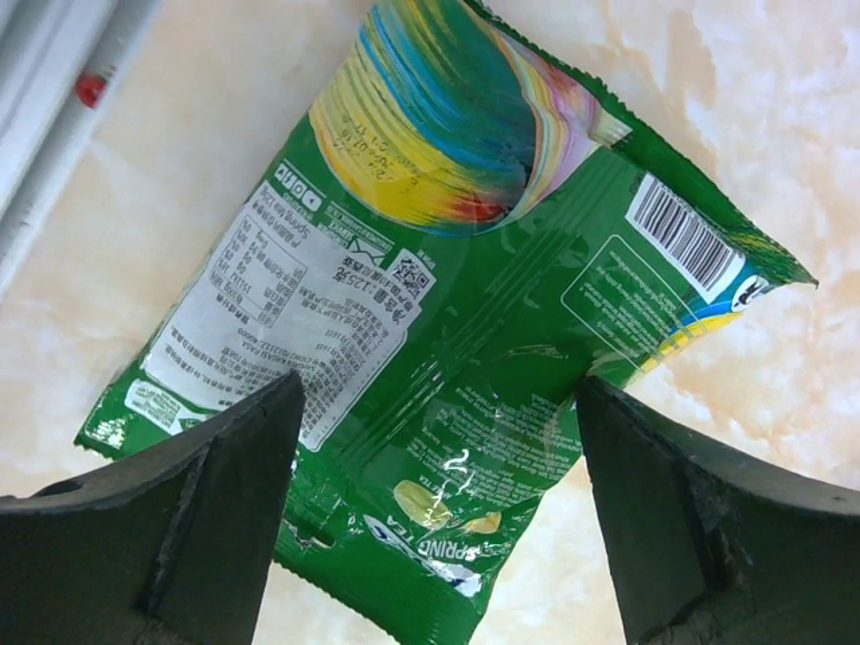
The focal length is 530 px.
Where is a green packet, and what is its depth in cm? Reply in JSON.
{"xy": [470, 235], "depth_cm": 12.8}
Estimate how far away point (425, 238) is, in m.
0.13
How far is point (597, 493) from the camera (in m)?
0.13
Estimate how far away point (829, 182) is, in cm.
16.5
